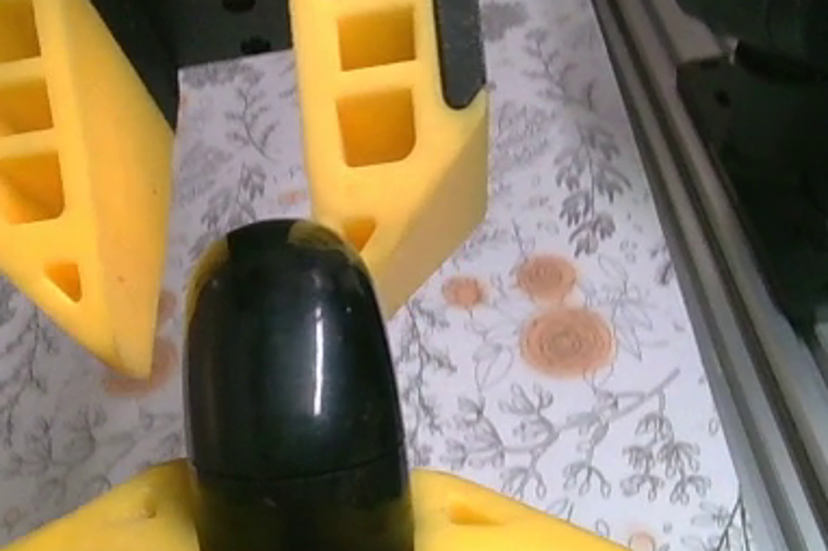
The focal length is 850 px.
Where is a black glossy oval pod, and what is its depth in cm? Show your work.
Location: (291, 445)
Edges: (195, 474), (403, 447)
Size in pixels = √((403 - 195)² + (474 - 447)²) = 210 px
Physical size ≈ 1.8 cm
Depth = focal length · physical size / size in pixels = 850 · 1.8 / 210 = 7.3 cm
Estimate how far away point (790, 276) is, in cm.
35.3
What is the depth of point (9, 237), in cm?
12.1
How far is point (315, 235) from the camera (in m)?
0.082
